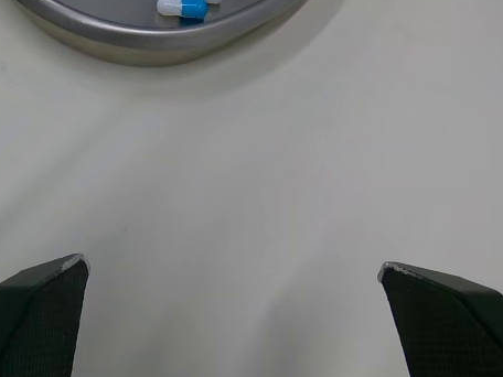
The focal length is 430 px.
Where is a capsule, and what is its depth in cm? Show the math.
Position in the image: (171, 6)
Edges: (157, 4), (207, 9)
Span in pixels = √((207 − 157)² + (9 − 4)²) = 50 px
Actual span ≈ 2.0 cm
Distance = focal length × actual span ÷ span in pixels = 430 × 2.0 ÷ 50 = 17.2 cm
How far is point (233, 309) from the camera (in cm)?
14.9
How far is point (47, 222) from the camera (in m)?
0.144
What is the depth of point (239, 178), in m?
0.162
